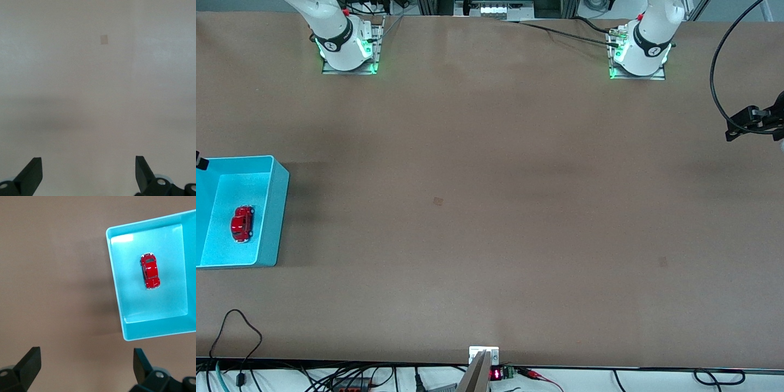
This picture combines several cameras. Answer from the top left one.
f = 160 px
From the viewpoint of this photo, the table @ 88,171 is sixty-one centimetres away.
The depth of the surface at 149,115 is fifty-six centimetres.
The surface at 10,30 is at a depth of fifty-three centimetres.
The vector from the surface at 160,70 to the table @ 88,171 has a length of forty-six centimetres.
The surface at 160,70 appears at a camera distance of fifty-three centimetres.
